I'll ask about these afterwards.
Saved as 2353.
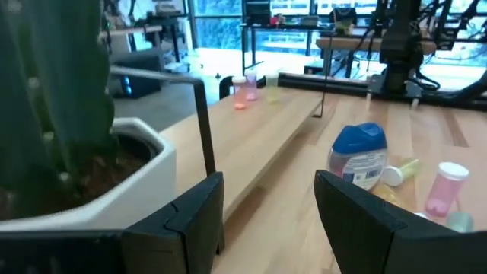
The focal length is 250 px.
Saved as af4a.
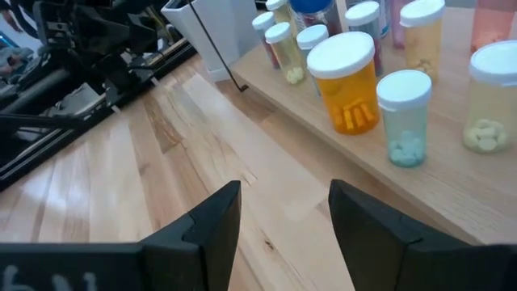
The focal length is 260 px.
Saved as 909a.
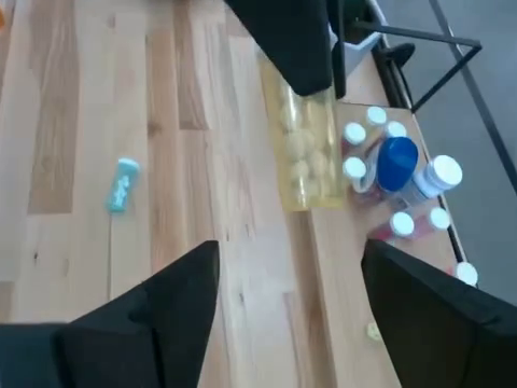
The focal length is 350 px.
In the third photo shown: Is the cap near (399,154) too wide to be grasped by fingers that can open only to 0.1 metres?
No.

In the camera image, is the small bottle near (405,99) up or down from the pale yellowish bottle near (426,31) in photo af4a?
Down.

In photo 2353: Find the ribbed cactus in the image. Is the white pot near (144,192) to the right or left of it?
Right.

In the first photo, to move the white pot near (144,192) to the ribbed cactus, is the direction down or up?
Up.

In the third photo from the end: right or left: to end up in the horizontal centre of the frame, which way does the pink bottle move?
Left.

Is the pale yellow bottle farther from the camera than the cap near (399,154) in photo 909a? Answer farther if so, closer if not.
Closer.

